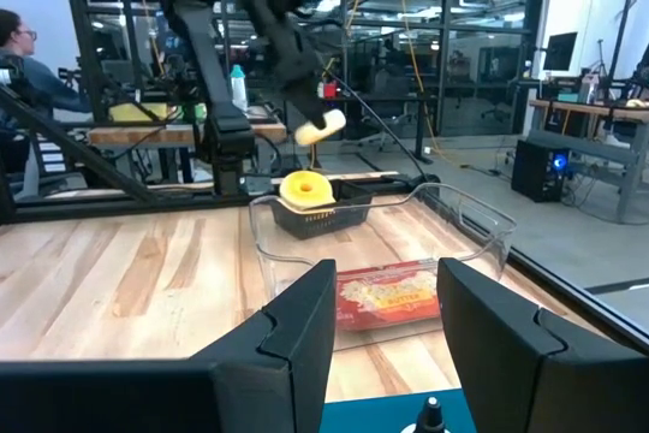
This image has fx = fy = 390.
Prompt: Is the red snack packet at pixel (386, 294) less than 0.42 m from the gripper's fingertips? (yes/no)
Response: Yes

